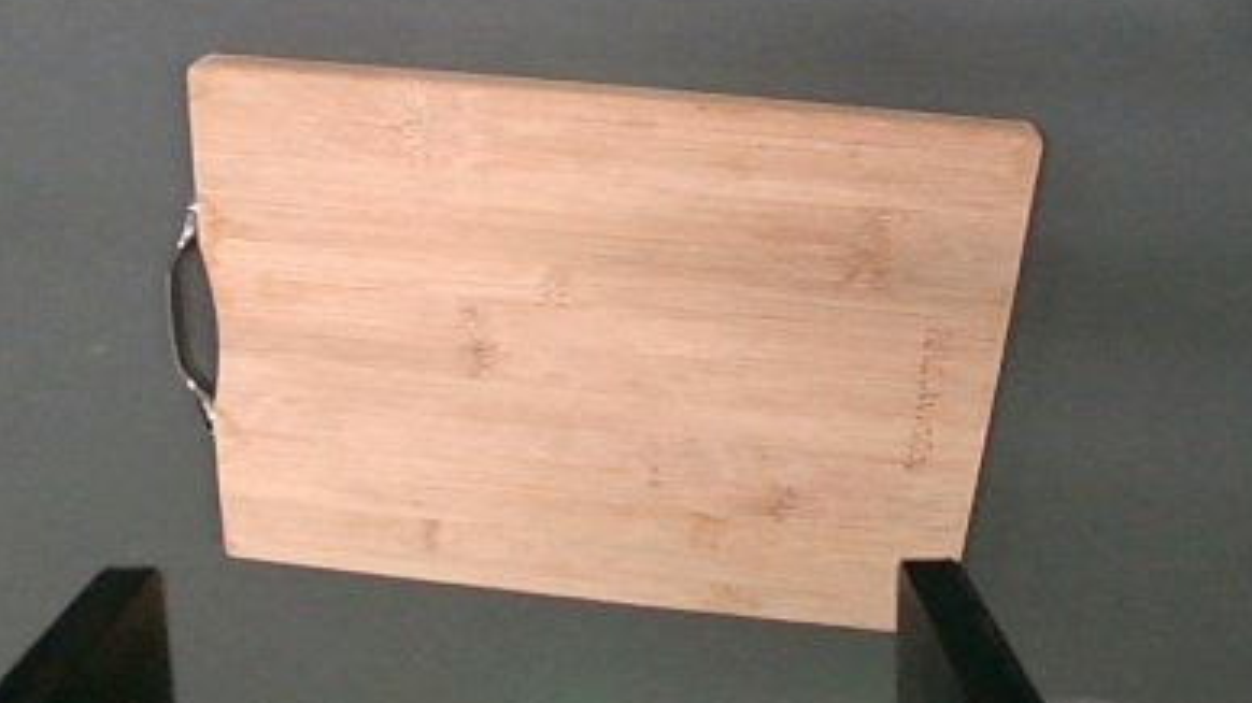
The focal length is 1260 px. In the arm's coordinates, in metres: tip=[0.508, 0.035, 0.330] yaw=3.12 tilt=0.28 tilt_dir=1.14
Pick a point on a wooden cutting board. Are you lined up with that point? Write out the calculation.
Wooden cutting board: at (595, 343)
Going straight down, the gripper lands at: (683, 41)
Offset right in the image ≈ -0.036 m
Offset up in the image ≈ -0.124 m
Image right, in the arm's axes = (cos(yaw), sin(yaw)) = (cos(3.12), sin(3.12)) = (-1.000, 0.022)
Image up, in the arm's axes = (-sin(yaw), cos(yaw)) = (-0.022, -1.000)
Move = offset right · image right + offset up · image up = -0.036 · (-1.000, 0.022) + (-0.124) · (-0.022, -1.000) = (0.039, 0.123) m
New position = tip + move = (0.508, 0.035) + (0.039, 0.123) = (0.547, 0.158) m
Distance to move = √(0.039² + 0.123²) = 0.129 m
Lined up (within 0.02 m)? 0.129 ≥ 0.02, so no
